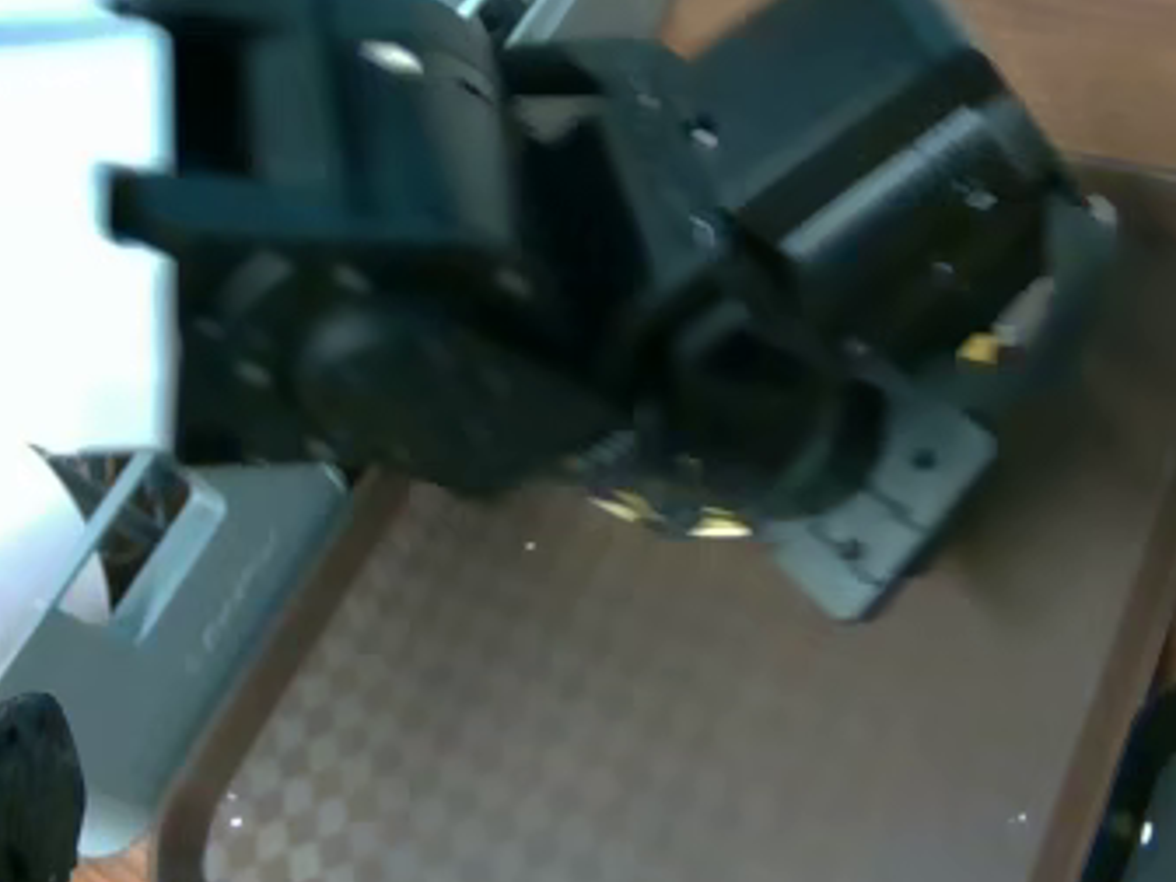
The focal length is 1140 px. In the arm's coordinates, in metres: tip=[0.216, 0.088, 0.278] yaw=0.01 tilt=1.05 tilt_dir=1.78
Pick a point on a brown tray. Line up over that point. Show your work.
Brown tray: at (582, 789)
Spot straight below the gripper: below the image
Gap right in the image ≈ -0.110 m
Gap up in the image ≈ 0.077 m
Image right, in the arm's axes = (cos(yaw), sin(yaw)) = (cos(0.01), sin(0.01)) = (1.000, 0.010)
Image up, in the arm's axes = (-sin(yaw), cos(yaw)) = (-0.010, 1.000)
Move = gap right × image right + gap up × image up = -0.110 × (1.000, 0.010) + 0.077 × (-0.010, 1.000) = (-0.111, 0.076) m
Target = tip + move = (0.216, 0.088) + (-0.111, 0.076) = (0.105, 0.164) m
Distance to move = √((-0.111)² + 0.076²) = 0.135 m
Lined up to begin with (within 0.02 m)? 0.135 ≥ 0.02, so no
